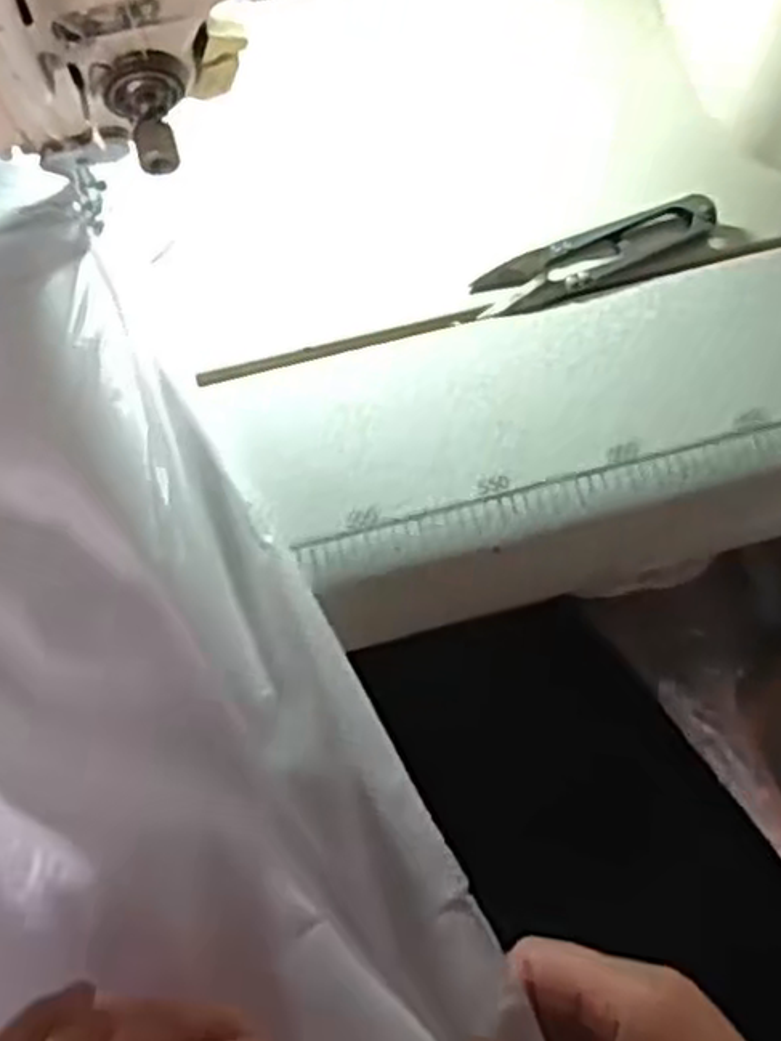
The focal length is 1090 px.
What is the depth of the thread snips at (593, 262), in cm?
44.3
